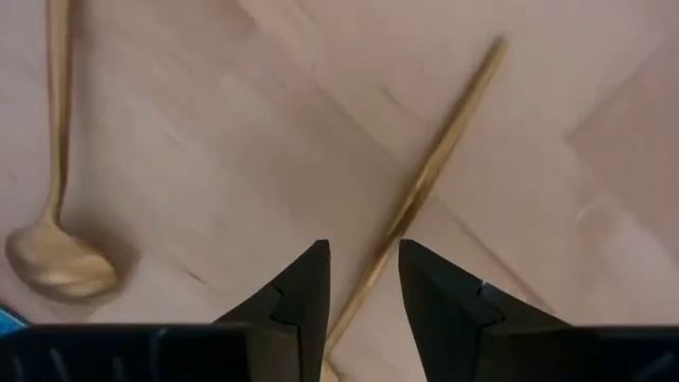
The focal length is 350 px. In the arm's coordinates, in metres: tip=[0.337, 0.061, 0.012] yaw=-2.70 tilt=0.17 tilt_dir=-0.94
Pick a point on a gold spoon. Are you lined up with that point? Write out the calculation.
Gold spoon: at (424, 180)
Where the gripper would land: (367, 233)
Error right in the image ≈ 0.021 m
Error up in the image ≈ 0.020 m
Image right, in the arm's axes = (cos(yaw), sin(yaw)) = (cos(-2.70), sin(-2.70)) = (-0.904, -0.427)
Image up, in the arm's axes = (-sin(yaw), cos(yaw)) = (0.427, -0.904)
Move = error right · image right + error up · image up = 0.021 · (-0.904, -0.427) + 0.020 · (0.427, -0.904) = (-0.010, -0.027) m
New position = tip + move = (0.337, 0.061) + (-0.010, -0.027) = (0.327, 0.034) m
Length of the move = √((-0.010)² + (-0.027)²) = 0.029 m
Lined up (within 0.02 m)? 0.029 ≥ 0.02, so no
